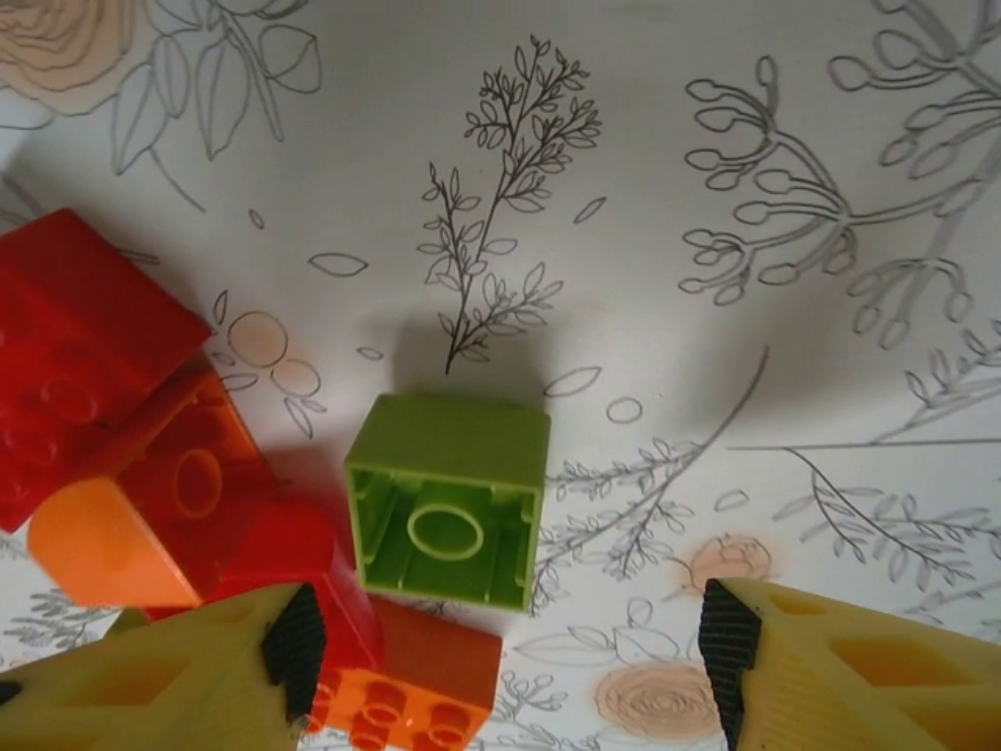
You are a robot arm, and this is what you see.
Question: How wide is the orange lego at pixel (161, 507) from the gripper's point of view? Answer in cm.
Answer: A grasp on the orange lego at pixel (161, 507) requires a jaw opening of about 3.0 centimeters.

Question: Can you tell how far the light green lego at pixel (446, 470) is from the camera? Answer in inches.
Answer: The light green lego at pixel (446, 470) sits 3.7 inches from the camera.

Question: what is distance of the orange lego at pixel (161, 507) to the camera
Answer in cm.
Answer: Looking through the camera, the orange lego at pixel (161, 507) is about 10.3 centimeters away.

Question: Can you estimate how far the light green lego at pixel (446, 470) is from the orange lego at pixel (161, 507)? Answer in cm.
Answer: Measured point to point, the orange lego at pixel (161, 507) and the light green lego at pixel (446, 470) are 5.1 centimeters apart.

